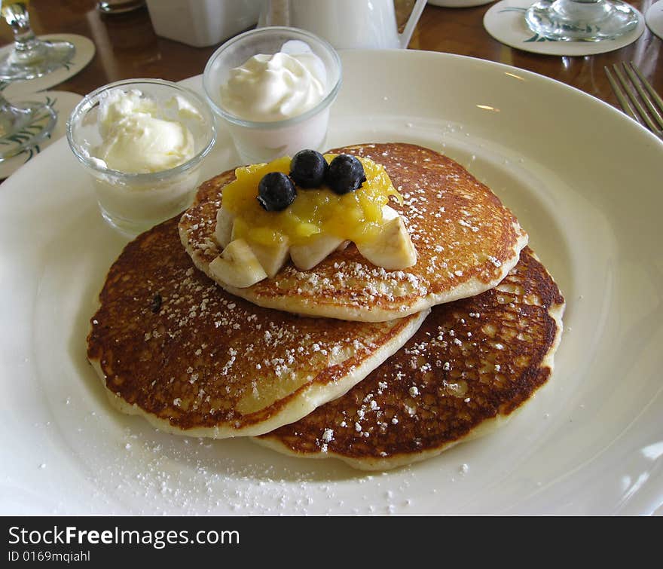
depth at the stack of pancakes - 316 millimeters.
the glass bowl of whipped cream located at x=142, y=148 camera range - 373 millimeters.
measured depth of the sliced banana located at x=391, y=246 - 316 millimeters.
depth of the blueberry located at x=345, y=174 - 319 millimeters.
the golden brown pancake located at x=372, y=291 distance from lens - 314 millimeters.
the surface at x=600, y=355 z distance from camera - 317 millimeters.
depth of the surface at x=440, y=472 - 297 millimeters.
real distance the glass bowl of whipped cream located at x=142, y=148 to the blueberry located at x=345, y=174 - 100 millimeters.
